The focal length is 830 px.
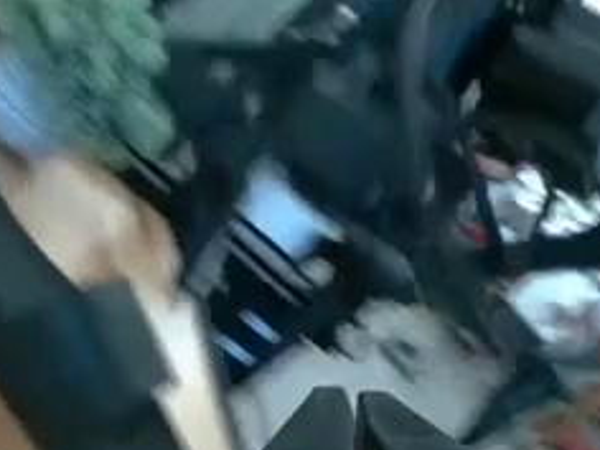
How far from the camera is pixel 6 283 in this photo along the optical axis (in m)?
0.365

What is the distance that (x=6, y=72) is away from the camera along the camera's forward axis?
1.719 feet

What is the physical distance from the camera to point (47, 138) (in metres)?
0.540

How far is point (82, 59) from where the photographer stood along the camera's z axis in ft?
1.801

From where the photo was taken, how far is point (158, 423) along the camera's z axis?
41.2 centimetres

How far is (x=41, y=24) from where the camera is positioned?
54.1 cm

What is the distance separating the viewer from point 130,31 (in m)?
0.565

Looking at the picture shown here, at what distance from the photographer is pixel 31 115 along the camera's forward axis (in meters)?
0.529
